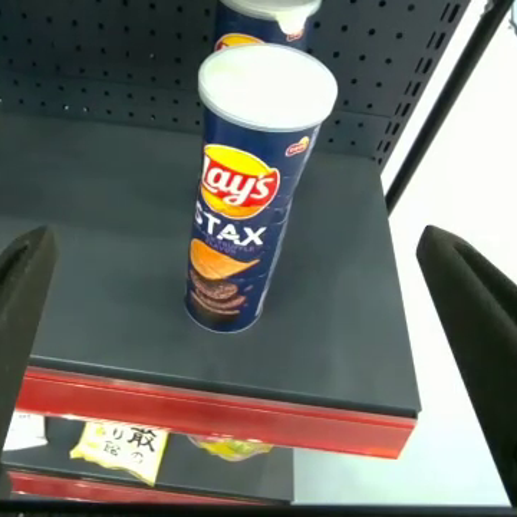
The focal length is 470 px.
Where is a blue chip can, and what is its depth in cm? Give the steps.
Location: (252, 20)
Endpoints: (216, 25), (310, 25)
Span in the image = 310 - 216 = 94 px
True span ≈ 6.2 cm
Depth = focal length * true span / span in the image = 470 * 6.2 / 94 = 31.0 cm
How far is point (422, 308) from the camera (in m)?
1.544
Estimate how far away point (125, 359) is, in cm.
35.5
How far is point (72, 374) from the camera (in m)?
0.349
